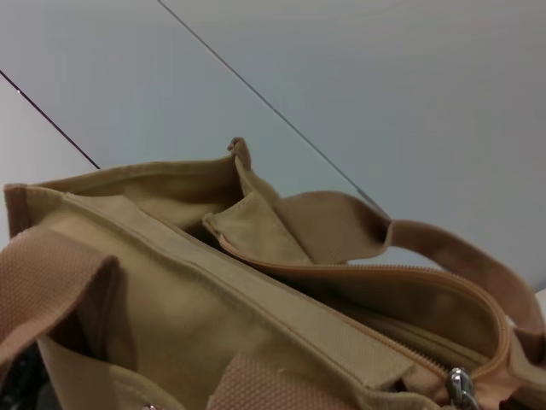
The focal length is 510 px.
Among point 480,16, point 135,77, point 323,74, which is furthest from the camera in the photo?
point 135,77

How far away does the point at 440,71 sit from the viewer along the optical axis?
0.496m

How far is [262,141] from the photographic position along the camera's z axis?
2.208 ft

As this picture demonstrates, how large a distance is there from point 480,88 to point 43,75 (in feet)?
2.353

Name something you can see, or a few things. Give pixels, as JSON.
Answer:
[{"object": "top zipper", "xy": [401, 277]}, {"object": "bag", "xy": [171, 291]}]

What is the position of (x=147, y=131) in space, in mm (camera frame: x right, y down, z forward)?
(-204, -116, 803)

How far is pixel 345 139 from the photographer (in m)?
0.601

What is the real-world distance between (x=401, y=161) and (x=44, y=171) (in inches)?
24.69

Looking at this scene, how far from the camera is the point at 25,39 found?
2.818 ft

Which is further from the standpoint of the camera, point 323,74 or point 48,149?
point 48,149

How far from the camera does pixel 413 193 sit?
1.938 feet

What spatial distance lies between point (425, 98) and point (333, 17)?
0.405 feet

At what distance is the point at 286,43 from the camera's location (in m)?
0.575

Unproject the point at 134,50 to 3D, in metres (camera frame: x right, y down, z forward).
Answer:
(-0.200, -0.215, 0.722)

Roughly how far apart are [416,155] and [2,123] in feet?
2.300

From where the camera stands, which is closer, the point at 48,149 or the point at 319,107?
the point at 319,107

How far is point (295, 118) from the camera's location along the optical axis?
62.4 centimetres

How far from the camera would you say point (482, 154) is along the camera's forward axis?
52.0 cm
